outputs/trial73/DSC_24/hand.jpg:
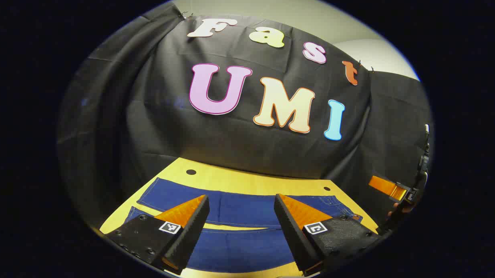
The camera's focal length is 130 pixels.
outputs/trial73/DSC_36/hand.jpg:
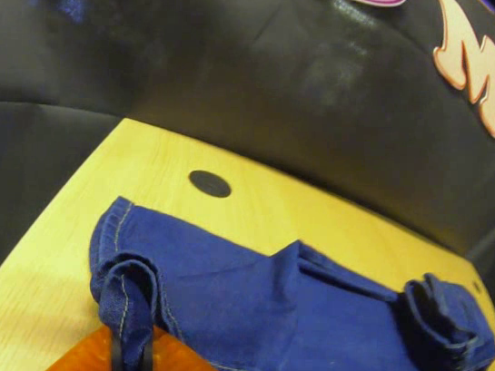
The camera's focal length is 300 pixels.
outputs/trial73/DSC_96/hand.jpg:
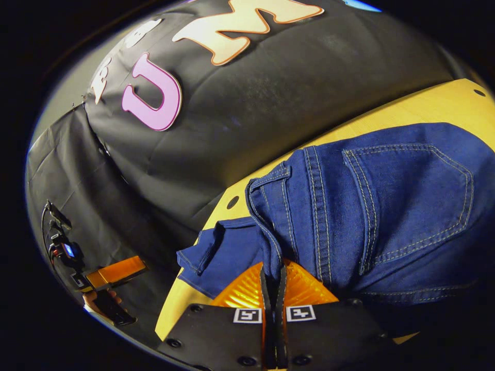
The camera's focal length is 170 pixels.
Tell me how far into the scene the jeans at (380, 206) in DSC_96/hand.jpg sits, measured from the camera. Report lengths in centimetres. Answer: 9.0
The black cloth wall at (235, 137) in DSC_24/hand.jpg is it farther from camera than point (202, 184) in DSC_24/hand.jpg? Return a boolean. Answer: true
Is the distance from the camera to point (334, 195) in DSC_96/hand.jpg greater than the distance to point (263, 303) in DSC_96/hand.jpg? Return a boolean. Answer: true
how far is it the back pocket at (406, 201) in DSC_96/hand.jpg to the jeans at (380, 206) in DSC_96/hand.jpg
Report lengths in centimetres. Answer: 3.1
